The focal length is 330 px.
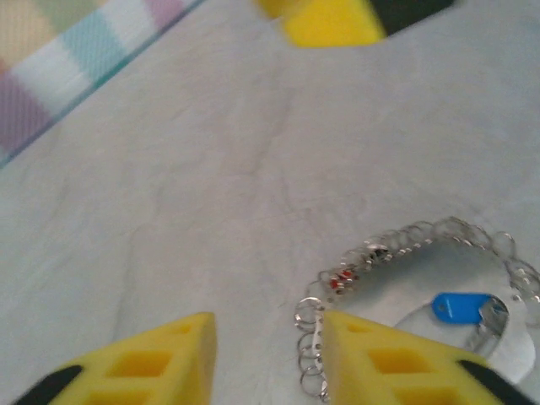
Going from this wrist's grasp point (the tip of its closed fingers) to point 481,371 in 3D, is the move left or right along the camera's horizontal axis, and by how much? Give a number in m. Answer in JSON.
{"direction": "right", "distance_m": 0.039}

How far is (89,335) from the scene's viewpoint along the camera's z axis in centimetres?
29.5

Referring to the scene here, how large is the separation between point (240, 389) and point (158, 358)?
20.7 centimetres

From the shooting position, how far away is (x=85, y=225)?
0.37 meters

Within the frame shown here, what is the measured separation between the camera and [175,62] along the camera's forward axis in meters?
0.54

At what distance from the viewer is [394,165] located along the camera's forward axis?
341 millimetres

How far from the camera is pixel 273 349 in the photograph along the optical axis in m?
0.26

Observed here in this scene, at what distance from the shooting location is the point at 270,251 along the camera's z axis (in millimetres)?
310

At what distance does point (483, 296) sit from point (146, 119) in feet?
1.45

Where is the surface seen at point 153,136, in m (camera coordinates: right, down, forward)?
(-0.150, -0.090, 0.443)

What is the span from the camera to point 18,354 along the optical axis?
29.7cm

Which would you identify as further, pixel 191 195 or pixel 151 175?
pixel 151 175

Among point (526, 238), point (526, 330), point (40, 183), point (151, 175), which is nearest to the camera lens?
point (526, 330)

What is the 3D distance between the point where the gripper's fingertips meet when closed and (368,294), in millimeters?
200

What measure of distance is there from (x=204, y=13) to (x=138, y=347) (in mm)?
689

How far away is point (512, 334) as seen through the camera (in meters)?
0.23

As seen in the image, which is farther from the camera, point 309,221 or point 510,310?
point 309,221

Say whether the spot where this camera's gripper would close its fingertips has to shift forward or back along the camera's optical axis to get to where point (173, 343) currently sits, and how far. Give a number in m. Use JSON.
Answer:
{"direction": "back", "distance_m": 0.021}

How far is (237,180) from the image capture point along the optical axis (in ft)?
1.21

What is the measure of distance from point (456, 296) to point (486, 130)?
19.6 cm

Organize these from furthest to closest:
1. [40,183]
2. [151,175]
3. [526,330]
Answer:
1. [40,183]
2. [151,175]
3. [526,330]

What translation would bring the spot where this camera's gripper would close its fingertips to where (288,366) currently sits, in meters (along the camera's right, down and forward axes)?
(0.017, 0.089, 0.158)

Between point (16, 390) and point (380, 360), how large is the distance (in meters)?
0.34

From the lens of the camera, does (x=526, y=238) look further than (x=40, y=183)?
No

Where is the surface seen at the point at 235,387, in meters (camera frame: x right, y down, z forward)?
(-0.022, 0.139, 0.249)

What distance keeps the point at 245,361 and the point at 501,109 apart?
1.209 ft

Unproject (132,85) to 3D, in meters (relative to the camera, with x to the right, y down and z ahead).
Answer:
(-0.213, -0.189, 0.527)
